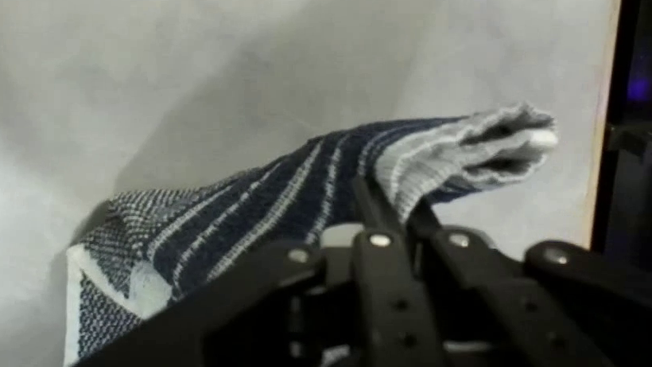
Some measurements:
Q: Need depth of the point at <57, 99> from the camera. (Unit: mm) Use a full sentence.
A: The point at <57, 99> lies at roughly 253 mm from the camera.
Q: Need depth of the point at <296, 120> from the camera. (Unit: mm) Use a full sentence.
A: The point at <296, 120> lies at roughly 299 mm from the camera.
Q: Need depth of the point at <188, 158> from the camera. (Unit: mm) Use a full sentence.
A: The point at <188, 158> lies at roughly 287 mm from the camera.
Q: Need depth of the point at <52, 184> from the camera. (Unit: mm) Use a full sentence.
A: The point at <52, 184> lies at roughly 267 mm from the camera.
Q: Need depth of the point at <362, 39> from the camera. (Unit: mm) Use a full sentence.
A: The point at <362, 39> lies at roughly 294 mm from the camera.
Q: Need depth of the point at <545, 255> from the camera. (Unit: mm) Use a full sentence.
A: The point at <545, 255> lies at roughly 125 mm from the camera.
